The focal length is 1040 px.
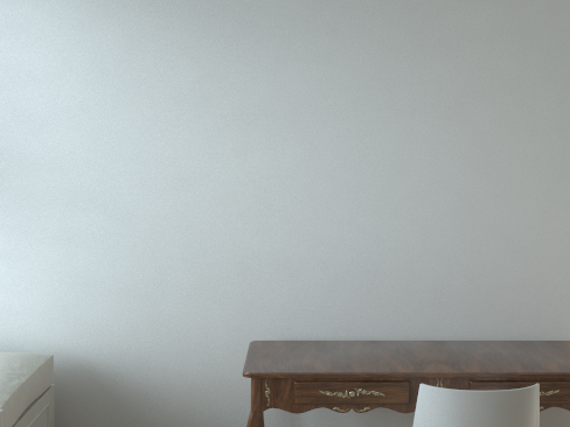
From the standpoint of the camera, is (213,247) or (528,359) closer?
(528,359)

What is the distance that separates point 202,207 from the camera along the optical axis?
4.39 meters

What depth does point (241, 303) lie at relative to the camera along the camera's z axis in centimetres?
443

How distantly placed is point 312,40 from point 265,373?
1.41m

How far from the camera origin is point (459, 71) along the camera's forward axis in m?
4.31

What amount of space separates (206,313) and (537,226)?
1.45 meters

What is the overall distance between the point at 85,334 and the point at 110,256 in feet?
1.13

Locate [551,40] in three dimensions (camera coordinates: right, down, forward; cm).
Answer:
(113, -73, 429)

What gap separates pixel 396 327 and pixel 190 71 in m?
1.39

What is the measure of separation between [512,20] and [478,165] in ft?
2.07

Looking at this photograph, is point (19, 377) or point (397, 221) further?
point (397, 221)

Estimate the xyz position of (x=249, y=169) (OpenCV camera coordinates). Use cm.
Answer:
(-15, -19, 437)

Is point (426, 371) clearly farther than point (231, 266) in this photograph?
No

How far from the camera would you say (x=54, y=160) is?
4.39 m

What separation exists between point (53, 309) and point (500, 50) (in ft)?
7.13

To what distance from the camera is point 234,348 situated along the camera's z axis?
14.6 feet

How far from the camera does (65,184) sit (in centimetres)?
439

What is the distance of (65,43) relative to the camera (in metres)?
4.34

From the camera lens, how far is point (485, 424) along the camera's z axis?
11.1 feet

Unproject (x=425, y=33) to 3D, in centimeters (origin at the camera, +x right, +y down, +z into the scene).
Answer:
(59, -76, 430)

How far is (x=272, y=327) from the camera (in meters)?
4.43
